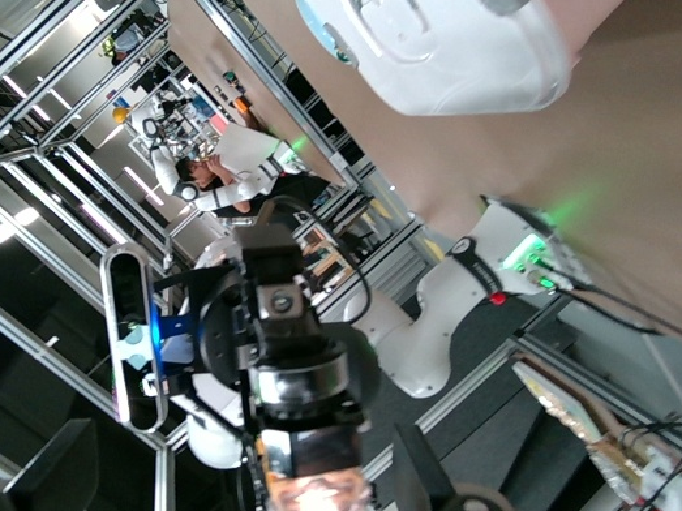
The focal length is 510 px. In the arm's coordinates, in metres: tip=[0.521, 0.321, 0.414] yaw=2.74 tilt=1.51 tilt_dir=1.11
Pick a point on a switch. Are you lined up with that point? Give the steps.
Switch: pixel (312, 501)
Where the gripper would land if lowered vertically: above the image
Gap right in the image ≈ 0.074 m
Gap up in the image ≈ -0.097 m
Image right, in the arm's axes = (cos(yaw), sin(yaw)) = (cos(2.74), sin(2.74)) = (-0.920, 0.391)
Image up, in the arm's axes = (-sin(yaw), cos(yaw)) = (-0.391, -0.920)
Move = gap right · image right + gap up · image up = 0.074 · (-0.920, 0.391) + (-0.097) · (-0.391, -0.920) = (-0.030, 0.118) m
Goal = tip + move = (0.521, 0.321) + (-0.030, 0.118) = (0.491, 0.439) m
Distance to move = √((-0.030)² + 0.118²) = 0.122 m
Lined up (within 0.02 m)? 0.122 ≥ 0.02, so no
